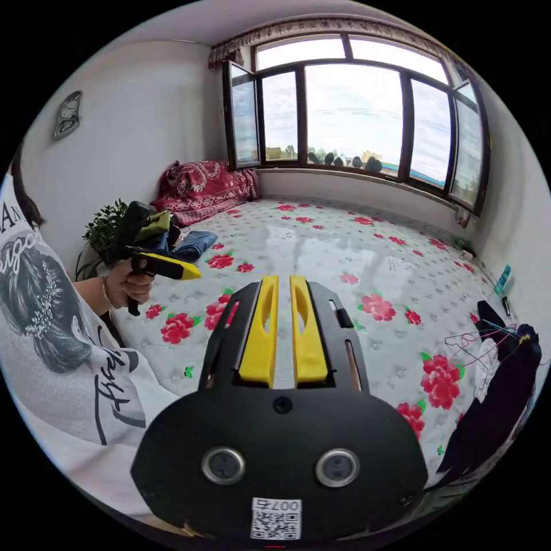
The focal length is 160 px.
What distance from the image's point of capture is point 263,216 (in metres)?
1.167

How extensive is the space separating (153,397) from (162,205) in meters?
1.308

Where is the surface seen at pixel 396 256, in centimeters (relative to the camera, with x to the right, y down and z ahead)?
(64.2, -13.2, 71.2)

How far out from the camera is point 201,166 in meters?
1.106

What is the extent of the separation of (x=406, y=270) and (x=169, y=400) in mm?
997

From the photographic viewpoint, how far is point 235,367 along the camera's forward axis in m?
0.062

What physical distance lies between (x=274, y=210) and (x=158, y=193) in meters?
1.136

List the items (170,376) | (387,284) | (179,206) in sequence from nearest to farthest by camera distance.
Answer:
(170,376) → (387,284) → (179,206)

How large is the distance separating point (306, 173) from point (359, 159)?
0.586 meters

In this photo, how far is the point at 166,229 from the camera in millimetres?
683

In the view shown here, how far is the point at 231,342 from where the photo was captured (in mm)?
71

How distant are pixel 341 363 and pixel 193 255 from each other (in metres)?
0.785

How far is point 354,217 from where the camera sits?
1.143m

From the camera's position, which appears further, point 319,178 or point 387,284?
point 319,178

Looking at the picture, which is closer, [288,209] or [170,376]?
[170,376]

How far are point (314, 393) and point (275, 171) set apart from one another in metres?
1.847

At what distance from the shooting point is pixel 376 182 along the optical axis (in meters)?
1.128

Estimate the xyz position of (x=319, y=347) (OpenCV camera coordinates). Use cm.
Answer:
(1.9, 3.0, 6.8)

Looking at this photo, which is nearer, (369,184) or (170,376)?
(170,376)

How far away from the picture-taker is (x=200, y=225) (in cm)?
111.3

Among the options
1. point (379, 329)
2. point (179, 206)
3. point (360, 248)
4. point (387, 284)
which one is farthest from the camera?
point (179, 206)

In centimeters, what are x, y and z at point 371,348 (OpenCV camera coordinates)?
(25.1, 17.6, 36.3)

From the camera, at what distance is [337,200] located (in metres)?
1.406
